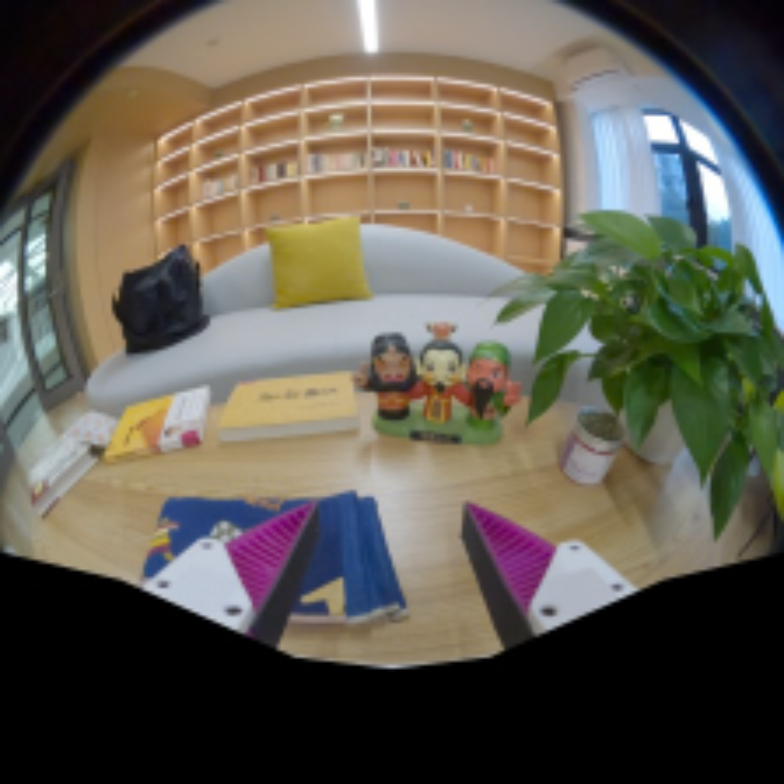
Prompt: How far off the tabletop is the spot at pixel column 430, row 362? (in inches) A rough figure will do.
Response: 4 in

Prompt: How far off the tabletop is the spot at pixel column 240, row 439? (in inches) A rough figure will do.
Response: 0 in

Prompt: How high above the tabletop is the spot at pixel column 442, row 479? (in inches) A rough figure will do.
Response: 0 in

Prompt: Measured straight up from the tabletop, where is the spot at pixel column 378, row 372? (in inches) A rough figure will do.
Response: 3 in

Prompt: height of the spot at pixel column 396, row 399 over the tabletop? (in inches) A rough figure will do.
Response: 2 in

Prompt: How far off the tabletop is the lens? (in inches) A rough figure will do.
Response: 10 in

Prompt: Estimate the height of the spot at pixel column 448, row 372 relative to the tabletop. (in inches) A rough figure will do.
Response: 4 in

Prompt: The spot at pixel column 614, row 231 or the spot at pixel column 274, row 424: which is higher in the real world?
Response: the spot at pixel column 614, row 231

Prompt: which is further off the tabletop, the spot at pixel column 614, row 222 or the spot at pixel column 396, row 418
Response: the spot at pixel column 614, row 222

